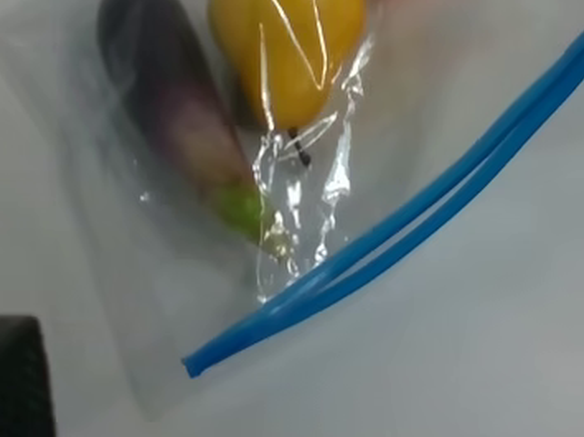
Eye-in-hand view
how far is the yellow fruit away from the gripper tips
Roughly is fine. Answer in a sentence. The gap from the gripper tips to the yellow fruit is around 317 mm.
